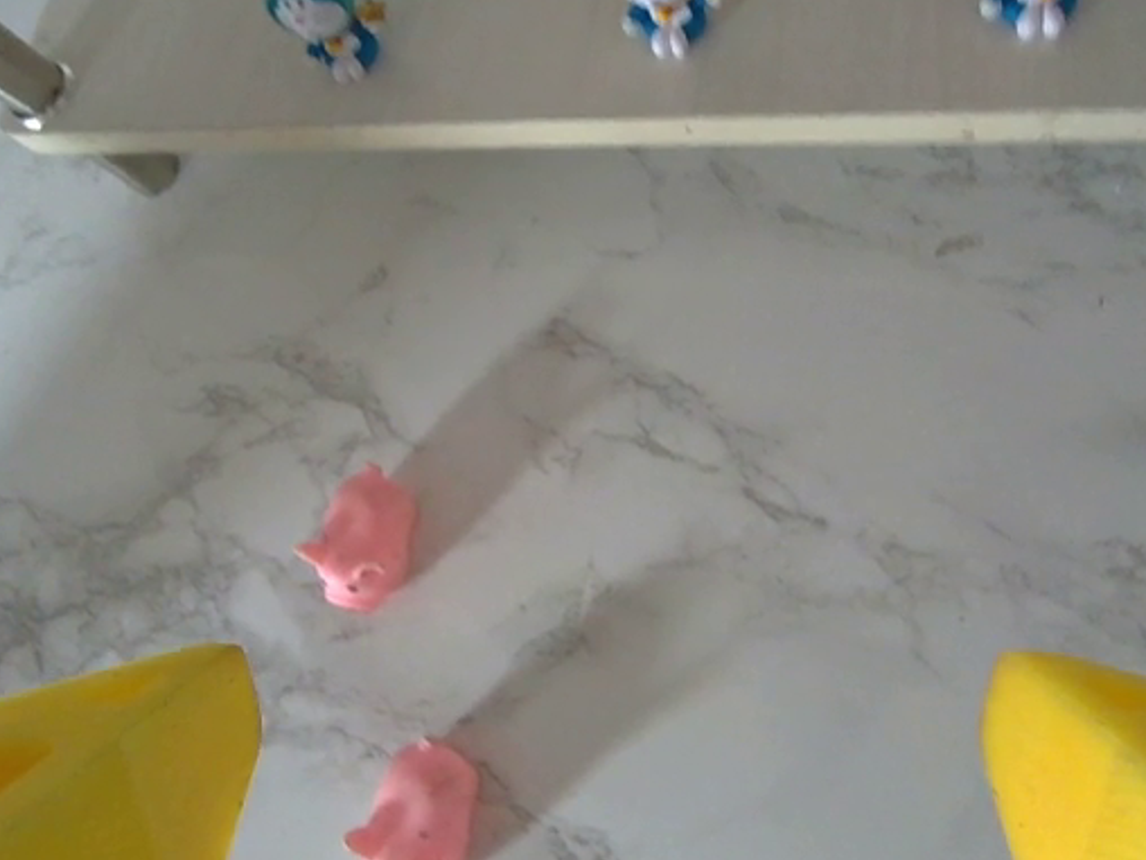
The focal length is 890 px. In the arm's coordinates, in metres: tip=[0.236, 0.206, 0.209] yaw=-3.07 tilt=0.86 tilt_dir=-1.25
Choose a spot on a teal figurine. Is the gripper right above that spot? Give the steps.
Teal figurine: at (312, 3)
Going straight down, the gripper lands at: (797, 715)
Offset right in the image ~ -0.130 m
Offset up in the image ~ 0.213 m
Image right, in the arm's axes = (cos(yaw), sin(yaw)) = (cos(-3.07), sin(-3.07)) = (-0.997, -0.072)
Image up, in the arm's axes = (-sin(yaw), cos(yaw)) = (0.072, -0.997)
Move = offset right * image right + offset up * image up = -0.130 * (-0.997, -0.072) + 0.213 * (0.072, -0.997) = (0.145, -0.203) m
Target = tip + move = (0.236, 0.206) + (0.145, -0.203) = (0.381, 0.003) m
Length of the move = sqrt(0.145**2 + (-0.203)**2) = 0.249 m
Lined up (within 0.02 m)? 0.249 >= 0.02, so no
